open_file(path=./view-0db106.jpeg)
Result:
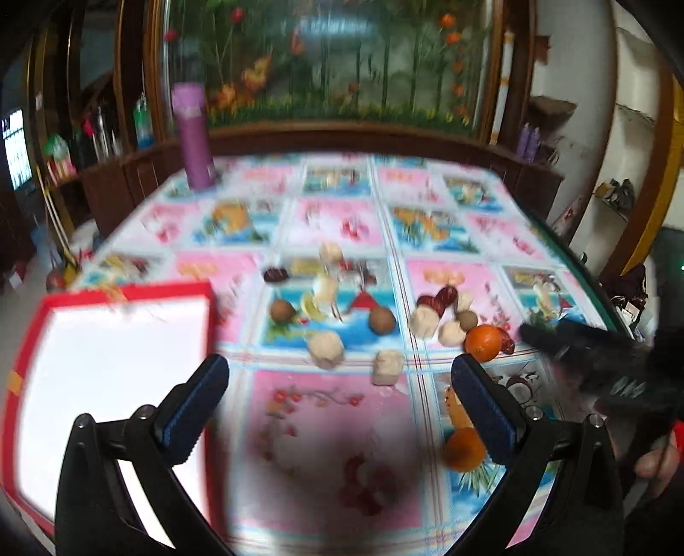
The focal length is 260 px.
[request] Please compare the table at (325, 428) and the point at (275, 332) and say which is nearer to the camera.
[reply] table at (325, 428)
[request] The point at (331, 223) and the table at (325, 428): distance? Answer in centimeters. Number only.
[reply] 27.3
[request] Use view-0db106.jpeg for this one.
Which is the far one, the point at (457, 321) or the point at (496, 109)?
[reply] point at (496, 109)
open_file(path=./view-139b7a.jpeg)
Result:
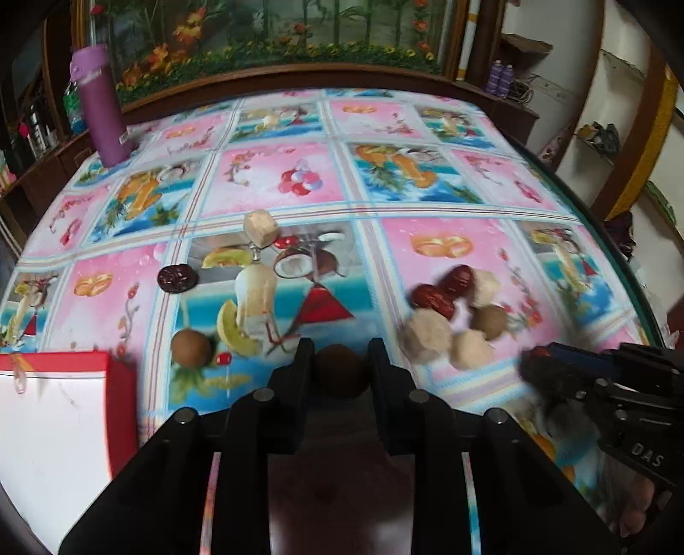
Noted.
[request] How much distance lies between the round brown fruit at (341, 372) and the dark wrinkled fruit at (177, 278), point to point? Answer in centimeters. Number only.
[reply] 11.3
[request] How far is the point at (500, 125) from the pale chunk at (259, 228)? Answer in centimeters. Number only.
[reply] 148.4
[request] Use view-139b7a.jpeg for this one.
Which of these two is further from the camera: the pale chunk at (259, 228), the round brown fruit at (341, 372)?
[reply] pale chunk
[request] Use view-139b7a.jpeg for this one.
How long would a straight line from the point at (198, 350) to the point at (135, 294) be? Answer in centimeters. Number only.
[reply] 8.4
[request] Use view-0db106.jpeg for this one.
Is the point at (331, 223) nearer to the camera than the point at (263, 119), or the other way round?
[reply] point at (331, 223)
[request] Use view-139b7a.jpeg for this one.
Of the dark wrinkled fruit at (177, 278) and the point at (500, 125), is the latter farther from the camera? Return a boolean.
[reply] true
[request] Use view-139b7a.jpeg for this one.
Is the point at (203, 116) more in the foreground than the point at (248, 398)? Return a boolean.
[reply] false
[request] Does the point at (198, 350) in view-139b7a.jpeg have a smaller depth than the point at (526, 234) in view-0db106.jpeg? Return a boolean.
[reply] true
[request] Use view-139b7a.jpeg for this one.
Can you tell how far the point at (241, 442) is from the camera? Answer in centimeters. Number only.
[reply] 5.8
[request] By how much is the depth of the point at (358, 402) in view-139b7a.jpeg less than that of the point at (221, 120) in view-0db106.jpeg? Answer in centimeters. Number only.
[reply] 92.6
